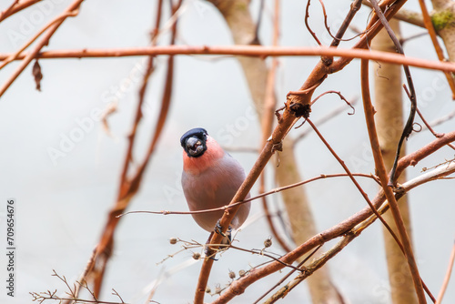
<question>would the bird perched on branch at pixel (210, 179) be more than 13 cm across
Write 1 for yes and 0 for no.</question>
<answer>0</answer>
<question>Between the bird perched on branch at pixel (210, 179) and the brown branch at pixel (254, 198), which is at greater depth?</question>
<answer>the bird perched on branch</answer>
<question>Give me the longest visible dimension of the brown branch at pixel (254, 198). A rough figure will do.</question>
<answer>22 cm</answer>
